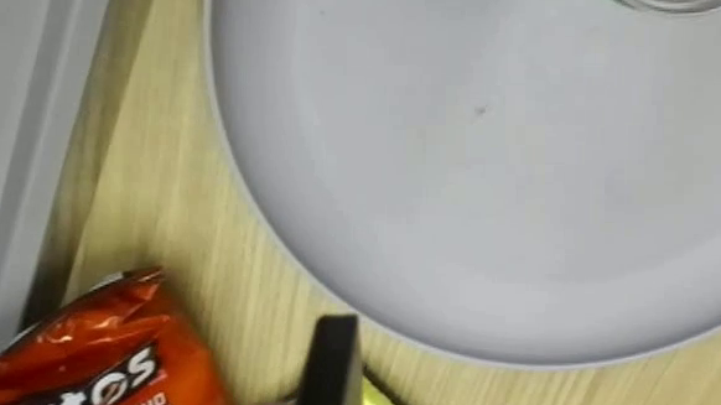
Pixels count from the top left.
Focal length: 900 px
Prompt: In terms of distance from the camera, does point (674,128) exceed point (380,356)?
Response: no

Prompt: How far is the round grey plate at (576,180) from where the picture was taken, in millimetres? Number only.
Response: 344

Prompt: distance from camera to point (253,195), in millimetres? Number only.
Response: 332

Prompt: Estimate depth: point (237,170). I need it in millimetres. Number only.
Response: 326

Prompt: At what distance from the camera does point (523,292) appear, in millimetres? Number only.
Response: 366

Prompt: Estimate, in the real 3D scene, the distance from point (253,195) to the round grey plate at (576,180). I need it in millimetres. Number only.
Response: 123

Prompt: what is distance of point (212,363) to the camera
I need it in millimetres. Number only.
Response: 367

